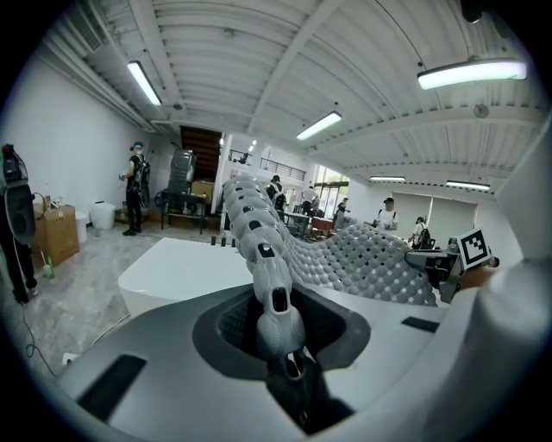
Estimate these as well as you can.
What's the camera depth reading for the spot at pixel (312,114) in metres? Reply in plain English. The camera is 2.00m from the spot at pixel (312,114).
What's the camera-distance offset of the spot at pixel (375,176) beyond the spot at pixel (172,204) in metres? Reply in plain English. Just about 0.73m.
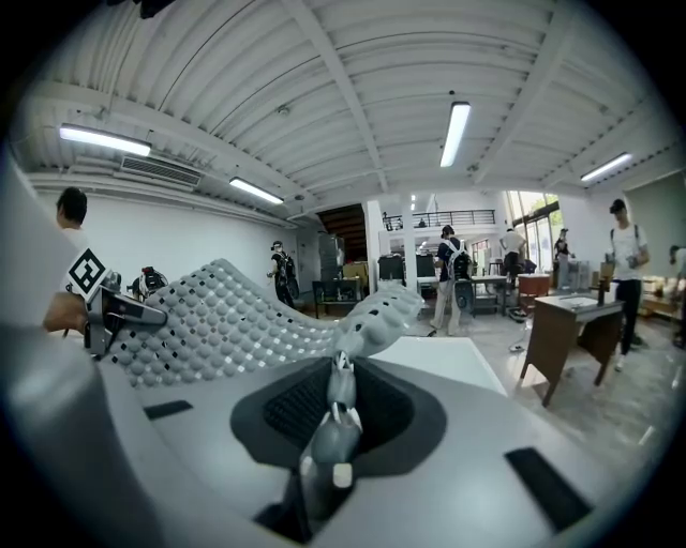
What's the camera depth reading for the spot at pixel (412,271) in metres? Reply in plain English. The camera is 3.03m from the spot at pixel (412,271).
What's the camera-distance offset of the spot at pixel (374,138) beyond the spot at pixel (370,133) in metres? Reply in plain English. Just about 0.25m.
